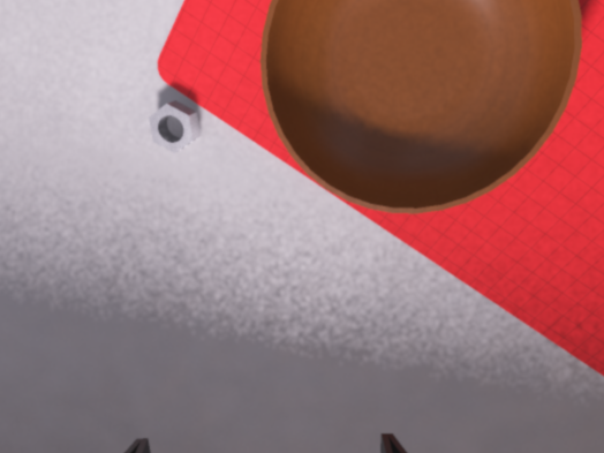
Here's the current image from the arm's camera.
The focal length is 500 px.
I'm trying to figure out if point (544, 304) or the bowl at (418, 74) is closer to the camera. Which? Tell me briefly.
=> Should be the bowl at (418, 74).
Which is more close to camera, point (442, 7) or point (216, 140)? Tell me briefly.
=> Pretty sure it's point (442, 7).
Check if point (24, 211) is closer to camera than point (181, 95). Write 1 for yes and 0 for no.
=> 0
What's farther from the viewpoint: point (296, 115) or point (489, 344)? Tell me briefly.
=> It's point (489, 344).
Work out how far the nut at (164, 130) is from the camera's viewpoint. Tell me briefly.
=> The camera is 0.31 m from the nut at (164, 130).
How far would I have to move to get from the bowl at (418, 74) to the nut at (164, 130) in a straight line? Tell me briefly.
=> roughly 0.15 m
